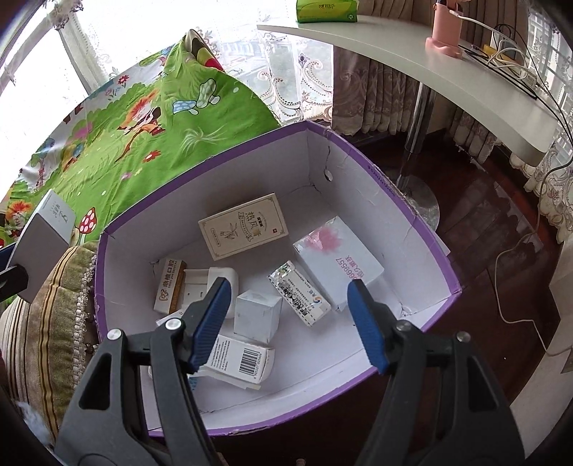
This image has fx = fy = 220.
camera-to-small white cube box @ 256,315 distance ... 205mm
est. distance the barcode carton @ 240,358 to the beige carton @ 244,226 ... 146mm
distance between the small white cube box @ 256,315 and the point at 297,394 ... 91mm
